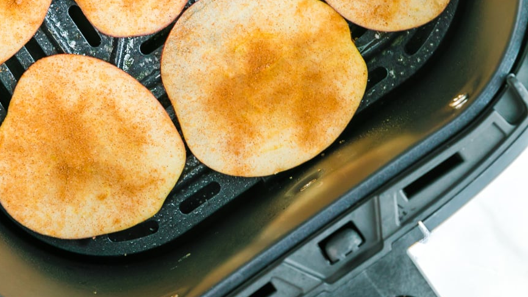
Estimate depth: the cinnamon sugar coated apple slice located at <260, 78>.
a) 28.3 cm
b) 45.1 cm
b) 45.1 cm
